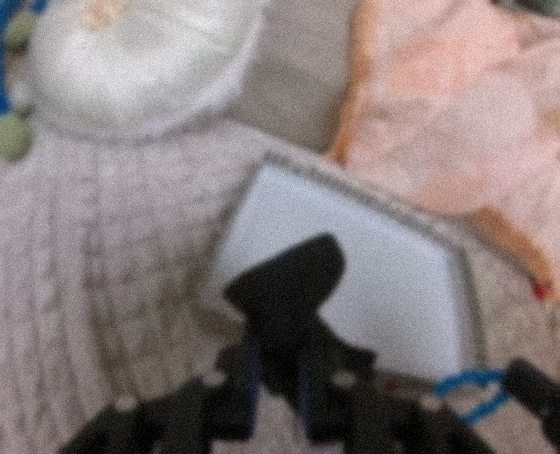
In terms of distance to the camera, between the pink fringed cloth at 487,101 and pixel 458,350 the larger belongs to the pink fringed cloth at 487,101.
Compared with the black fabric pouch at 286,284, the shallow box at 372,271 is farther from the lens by 21.4 cm.
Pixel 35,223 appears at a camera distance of 22.5 cm.
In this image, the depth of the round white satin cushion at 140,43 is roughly 26.3 cm.
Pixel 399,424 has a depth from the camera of 5.8 cm.
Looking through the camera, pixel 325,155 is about 47.2 cm away.
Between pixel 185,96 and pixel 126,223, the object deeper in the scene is pixel 185,96.
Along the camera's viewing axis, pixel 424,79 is 34.0 cm out.
